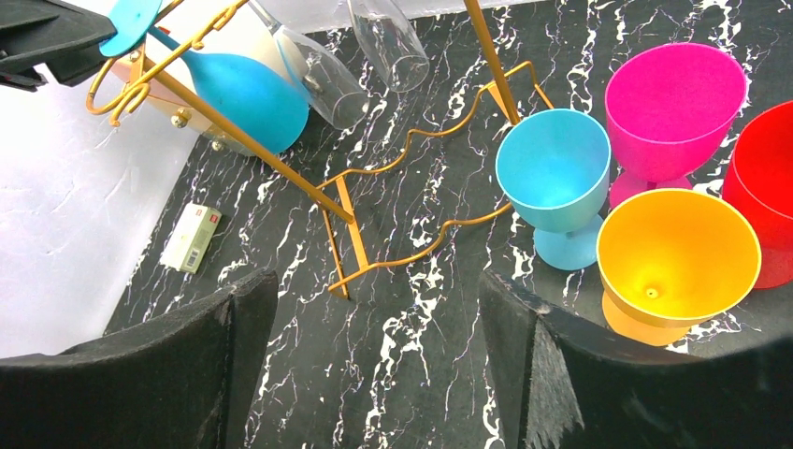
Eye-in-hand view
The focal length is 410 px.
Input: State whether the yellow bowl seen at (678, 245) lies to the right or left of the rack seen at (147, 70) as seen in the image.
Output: right
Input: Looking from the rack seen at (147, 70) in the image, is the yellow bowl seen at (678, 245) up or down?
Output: down
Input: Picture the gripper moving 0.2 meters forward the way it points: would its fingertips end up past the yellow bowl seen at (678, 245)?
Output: yes
